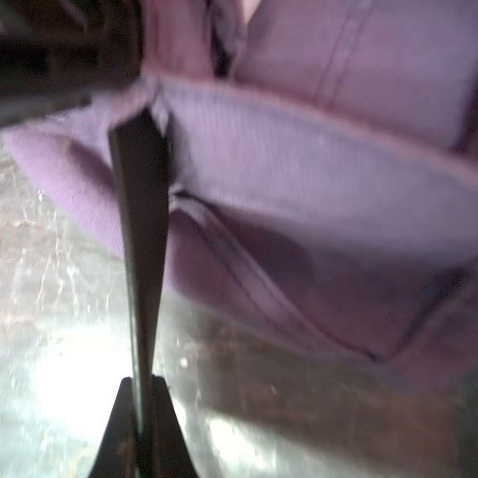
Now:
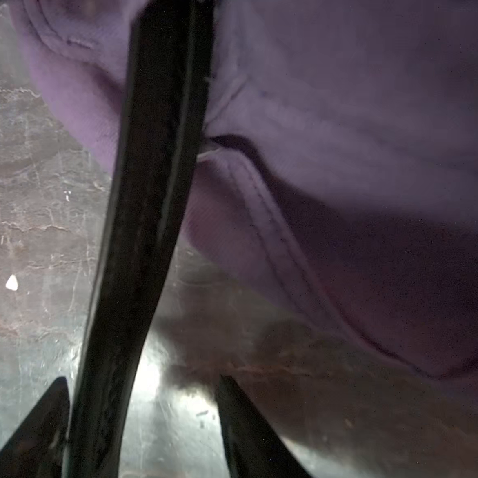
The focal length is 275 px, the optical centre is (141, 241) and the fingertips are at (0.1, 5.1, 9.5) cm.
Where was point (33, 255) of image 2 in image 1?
[6, 249]
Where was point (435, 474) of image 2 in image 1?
[338, 426]
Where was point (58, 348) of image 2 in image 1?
[26, 336]
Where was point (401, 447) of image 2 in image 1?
[313, 406]
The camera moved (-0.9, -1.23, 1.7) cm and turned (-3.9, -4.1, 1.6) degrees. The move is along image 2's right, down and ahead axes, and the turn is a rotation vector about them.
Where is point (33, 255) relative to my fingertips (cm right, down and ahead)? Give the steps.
In image 1: (6, 249)
Lens distortion: small
With the camera's turn undone = (6, 249) rotated by (3.9, 4.1, -1.6) degrees = (30, 234)
Parallax in y = 234 - 255 = -21 px
Pixels from centre = 234 - 241 = -7 px
Depth = (focal length · move down - pixels from centre · move ahead) / parallax = (275 · (-1.23) - (-7) · 1.7) / (-21) = (-338.25 - (-11.9)) / (-21) = -326.35 / (-21) = 15.5 cm
Right of the camera = (x - centre x) · depth / focal length = (33 - 141) · 15.5 / 275 = -6.1 cm
Down from the camera = (y - centre y) · depth / focal length = (255 - 241) · 15.5 / 275 = 0.8 cm
Offset = (right, down, depth) - fingertips = (-6.1, 0.8, 15.5) - (0.1, 5.1, 9.5) = (-6.2, -4.3, 6.0) cm
Between the fingers? no
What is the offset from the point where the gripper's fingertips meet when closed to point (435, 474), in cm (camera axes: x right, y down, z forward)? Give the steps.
In image 1: (338, 426)
Lens distortion: small
With the camera's turn undone = (338, 426) rotated by (3.9, 4.1, -1.6) degrees = (365, 403)
Parallax in y = 403 - 474 = -71 px
Pixels from centre = 403 - 241 = 162 px
Depth = (focal length · move down - pixels from centre · move ahead) / parallax = (275 · (-1.23) - 162 · 1.7) / (-71) = (-338.25 - 275.4) / (-71) = -613.65 / (-71) = 8.6 cm
Right of the camera ≈ 9.2 cm
Down from the camera ≈ 6.8 cm
Offset = (right, down, depth) - fingertips = (9.2, 6.8, 8.6) - (0.1, 5.1, 9.5) = (9.1, 1.7, -0.9) cm
Between the fingers? no
